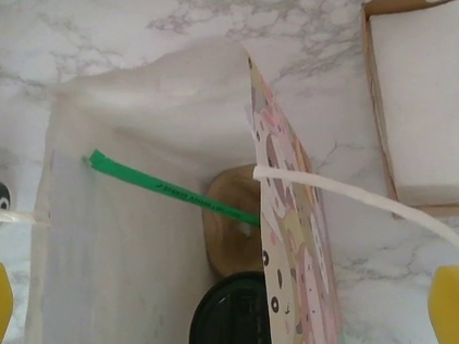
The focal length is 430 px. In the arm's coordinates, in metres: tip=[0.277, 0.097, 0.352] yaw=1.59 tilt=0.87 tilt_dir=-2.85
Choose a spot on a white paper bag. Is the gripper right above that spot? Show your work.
White paper bag: at (114, 226)
Where the gripper would land: (286, 292)
Offset right in the picture ~ -0.115 m
Offset up in the picture ~ 0.039 m
Picture right, in the arm's axes = (cos(yaw), sin(yaw)) = (cos(1.59), sin(1.59)) = (-0.019, 1.000)
Picture up, in the arm's axes = (-sin(yaw), cos(yaw)) = (-1.000, -0.019)
Move = offset right * picture right + offset up * picture up = -0.115 * (-0.019, 1.000) + 0.039 * (-1.000, -0.019) = (-0.037, -0.116) m
New position = tip + move = (0.277, 0.097) + (-0.037, -0.116) = (0.240, -0.019) m
Distance to move = sqrt((-0.037)**2 + (-0.116)**2) = 0.122 m
Lined up (within 0.02 m)? 0.122 >= 0.02, so no
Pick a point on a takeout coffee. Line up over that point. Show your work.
Takeout coffee: at (234, 334)
Where the gripper would land: (286, 292)
Offset right in the picture ~ -0.057 m
Offset up in the picture ~ -0.023 m
Picture right, in the arm's axes = (cos(yaw), sin(yaw)) = (cos(1.59), sin(1.59)) = (-0.019, 1.000)
Picture up, in the arm's axes = (-sin(yaw), cos(yaw)) = (-1.000, -0.019)
Move = offset right * picture right + offset up * picture up = -0.057 * (-0.019, 1.000) + (-0.023) * (-1.000, -0.019) = (0.024, -0.057) m
New position = tip + move = (0.277, 0.097) + (0.024, -0.057) = (0.301, 0.040) m
Distance to move = sqrt(0.024**2 + (-0.057)**2) = 0.062 m
Already lined up (within 0.02 m)? 0.062 >= 0.02, so no
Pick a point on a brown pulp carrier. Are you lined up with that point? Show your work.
Brown pulp carrier: at (228, 231)
Where the gripper would land: (286, 292)
Offset right in the picture ~ -0.093 m
Offset up in the picture ~ 0.060 m
Picture right, in the arm's axes = (cos(yaw), sin(yaw)) = (cos(1.59), sin(1.59)) = (-0.019, 1.000)
Picture up, in the arm's axes = (-sin(yaw), cos(yaw)) = (-1.000, -0.019)
Move = offset right * picture right + offset up * picture up = -0.093 * (-0.019, 1.000) + 0.060 * (-1.000, -0.019) = (-0.058, -0.094) m
New position = tip + move = (0.277, 0.097) + (-0.058, -0.094) = (0.219, 0.003) m
Distance to move = sqrt((-0.058)**2 + (-0.094)**2) = 0.110 m
Lined up (within 0.02 m)? 0.110 >= 0.02, so no
